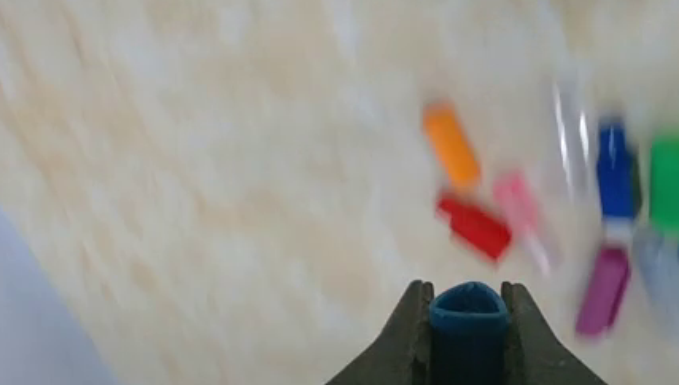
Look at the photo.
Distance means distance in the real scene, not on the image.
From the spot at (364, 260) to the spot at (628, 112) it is fifteen centimetres.
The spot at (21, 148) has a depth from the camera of forty-six centimetres.
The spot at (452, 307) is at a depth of thirteen centimetres.
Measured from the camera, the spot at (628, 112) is twenty-one centimetres away.
